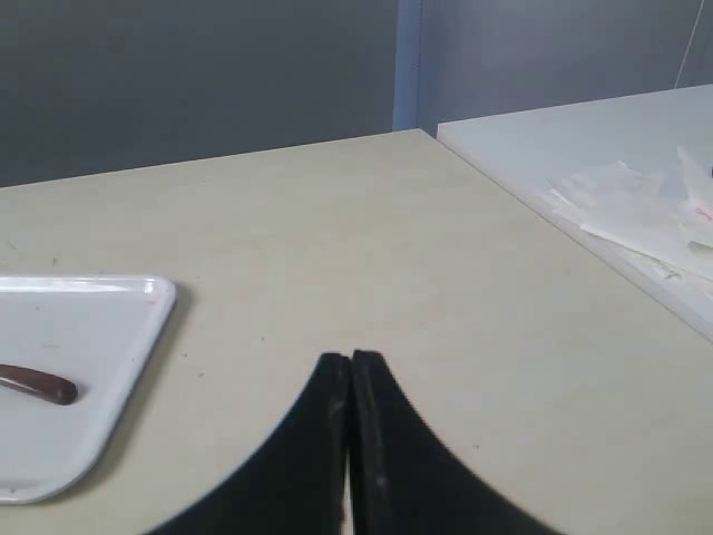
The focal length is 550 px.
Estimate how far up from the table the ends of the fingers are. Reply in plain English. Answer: The tool tip's height over the table is 18 centimeters.
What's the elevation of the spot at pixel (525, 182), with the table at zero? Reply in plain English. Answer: Relative to the table, the height of the spot at pixel (525, 182) is 0 centimeters.
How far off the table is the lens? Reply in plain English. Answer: The lens's height over the table is 27 centimeters.
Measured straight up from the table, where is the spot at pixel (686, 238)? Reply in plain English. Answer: The spot at pixel (686, 238) is 2 centimeters above the table.
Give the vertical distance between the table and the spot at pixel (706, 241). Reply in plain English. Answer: Relative to the table, the height of the spot at pixel (706, 241) is 2 centimeters.
